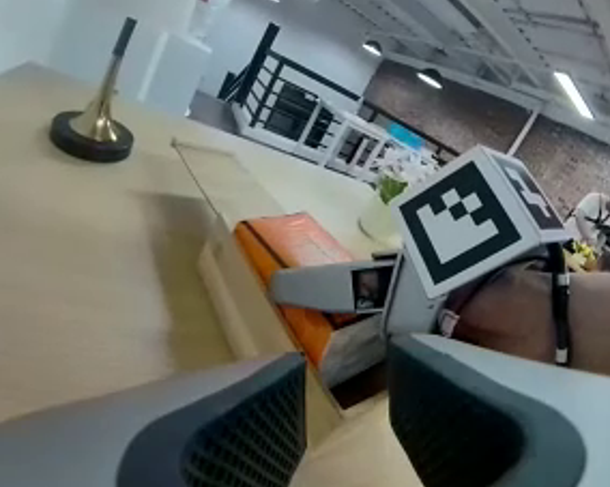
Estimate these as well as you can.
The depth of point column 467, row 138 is 4.30 metres.
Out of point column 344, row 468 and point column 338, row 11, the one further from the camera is point column 338, row 11.
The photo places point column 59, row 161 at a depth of 0.39 metres.
